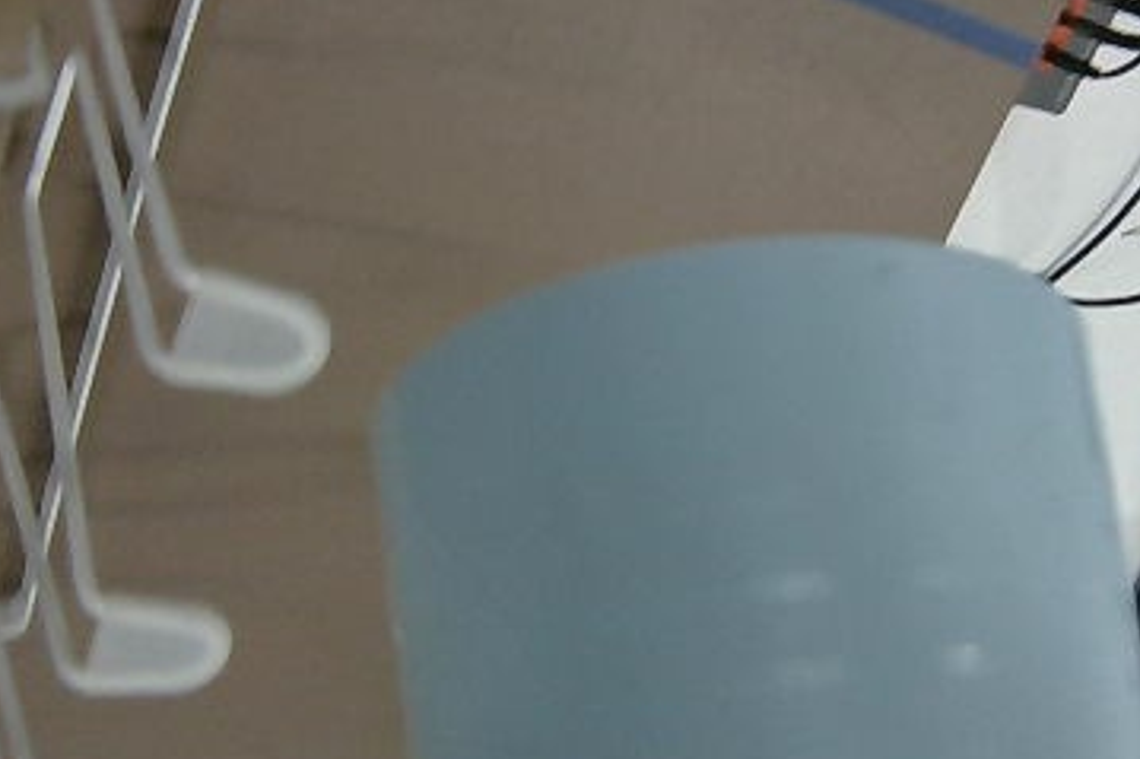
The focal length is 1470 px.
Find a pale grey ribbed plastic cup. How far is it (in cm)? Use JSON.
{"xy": [782, 725], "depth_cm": 11.0}
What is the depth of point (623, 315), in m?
0.120
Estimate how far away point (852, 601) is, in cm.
11.3
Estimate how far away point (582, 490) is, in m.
0.117
